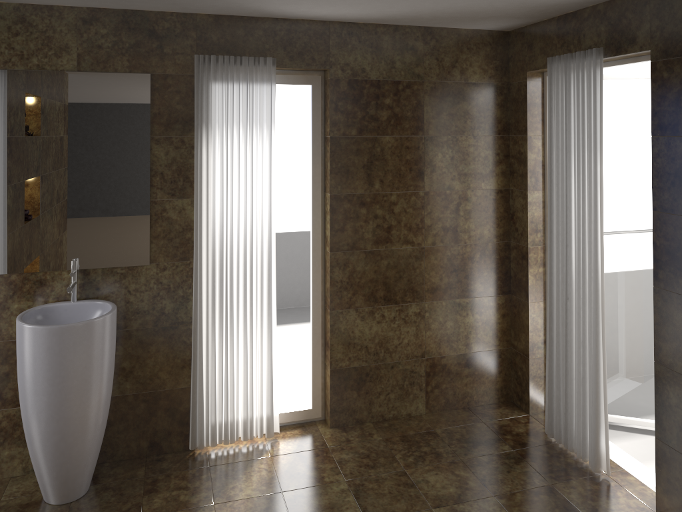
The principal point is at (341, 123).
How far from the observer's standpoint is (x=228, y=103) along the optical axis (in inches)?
132

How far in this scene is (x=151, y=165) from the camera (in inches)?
128

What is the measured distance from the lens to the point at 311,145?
364 centimetres

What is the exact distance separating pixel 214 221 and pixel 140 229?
41 cm

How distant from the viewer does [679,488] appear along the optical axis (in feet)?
8.54

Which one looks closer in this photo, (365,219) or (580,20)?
(580,20)

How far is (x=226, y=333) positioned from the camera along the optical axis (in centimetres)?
330

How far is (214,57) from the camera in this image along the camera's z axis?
332cm

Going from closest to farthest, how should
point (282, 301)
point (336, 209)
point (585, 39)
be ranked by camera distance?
point (585, 39), point (336, 209), point (282, 301)

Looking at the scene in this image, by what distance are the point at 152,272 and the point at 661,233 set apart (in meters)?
2.64

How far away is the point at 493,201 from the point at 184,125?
6.80 feet

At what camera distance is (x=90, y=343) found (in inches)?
109

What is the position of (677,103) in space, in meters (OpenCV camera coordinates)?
(1.53, -0.09, 2.62)

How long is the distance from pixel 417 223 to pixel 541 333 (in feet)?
3.53

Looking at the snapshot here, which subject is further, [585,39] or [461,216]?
[461,216]

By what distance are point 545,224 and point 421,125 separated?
1.03 metres

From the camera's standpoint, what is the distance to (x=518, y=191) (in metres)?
3.81

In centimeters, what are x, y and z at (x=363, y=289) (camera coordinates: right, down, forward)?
(14, 104, 359)

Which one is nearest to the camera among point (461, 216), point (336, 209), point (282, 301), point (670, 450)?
point (670, 450)

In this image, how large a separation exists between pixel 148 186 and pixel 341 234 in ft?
3.86

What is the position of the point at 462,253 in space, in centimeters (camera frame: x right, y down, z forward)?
(80, 86, 379)

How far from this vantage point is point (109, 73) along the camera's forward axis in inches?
126

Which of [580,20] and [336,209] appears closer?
[580,20]
